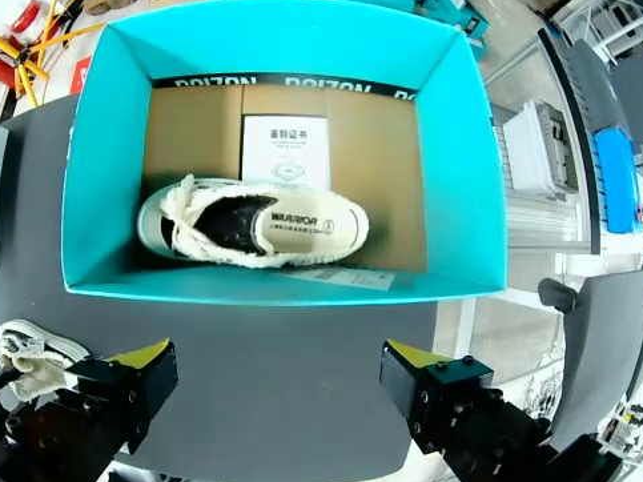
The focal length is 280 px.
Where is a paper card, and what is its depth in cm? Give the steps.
Location: (292, 151)
Endpoints: (242, 149), (327, 152)
Size in the image = √((327 - 242)² + (152 - 149)²) = 85 px
True size ≈ 11.0 cm
Depth = focal length × true size / size in the image = 280 × 11.0 / 85 = 36.2 cm
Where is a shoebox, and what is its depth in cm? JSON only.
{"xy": [100, 171], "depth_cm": 24.2}
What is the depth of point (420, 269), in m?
0.341
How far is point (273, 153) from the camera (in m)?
0.345
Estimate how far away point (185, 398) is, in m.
0.350
